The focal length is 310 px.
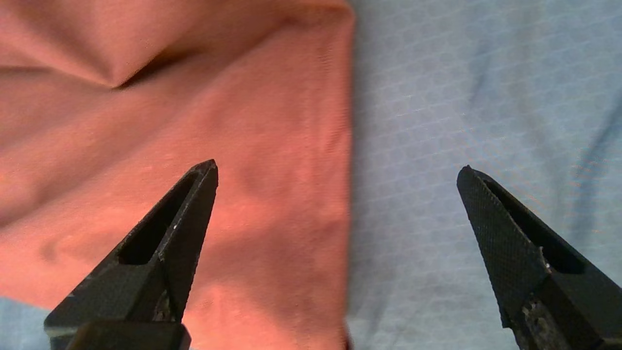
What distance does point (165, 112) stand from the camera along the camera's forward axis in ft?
0.569

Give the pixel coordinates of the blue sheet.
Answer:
(461, 97)

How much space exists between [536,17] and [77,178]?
250 mm

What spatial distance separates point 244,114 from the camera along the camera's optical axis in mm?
165

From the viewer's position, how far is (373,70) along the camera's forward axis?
14.8cm

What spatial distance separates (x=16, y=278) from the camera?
19.8cm

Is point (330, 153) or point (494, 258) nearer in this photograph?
point (494, 258)

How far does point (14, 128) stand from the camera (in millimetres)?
186

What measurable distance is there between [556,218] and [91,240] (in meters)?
0.252

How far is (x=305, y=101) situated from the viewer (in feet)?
0.524

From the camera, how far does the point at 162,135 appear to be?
0.562ft

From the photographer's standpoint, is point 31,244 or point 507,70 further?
point 31,244

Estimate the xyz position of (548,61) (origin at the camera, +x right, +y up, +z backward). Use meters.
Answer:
(0.102, 0.050, -0.134)

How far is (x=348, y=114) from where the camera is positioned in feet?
0.513

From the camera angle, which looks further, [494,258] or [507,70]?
[507,70]

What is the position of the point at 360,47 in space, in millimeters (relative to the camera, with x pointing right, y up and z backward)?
(22, 61, -148)

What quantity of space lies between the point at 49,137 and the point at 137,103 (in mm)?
57

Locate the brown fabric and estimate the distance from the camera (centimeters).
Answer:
[194,121], 16.7 centimeters
